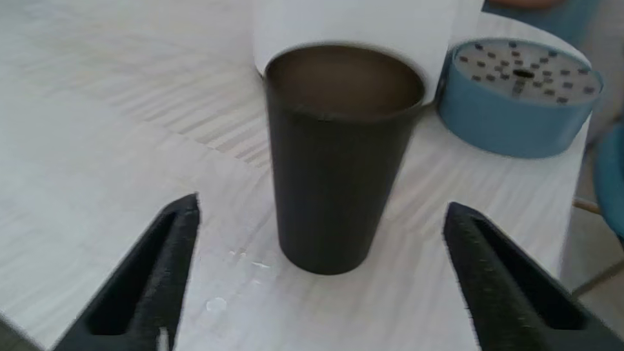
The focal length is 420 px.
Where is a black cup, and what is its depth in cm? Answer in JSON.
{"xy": [344, 90], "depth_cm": 23.3}
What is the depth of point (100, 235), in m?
0.299
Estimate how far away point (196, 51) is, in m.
0.515
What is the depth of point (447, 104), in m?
0.386
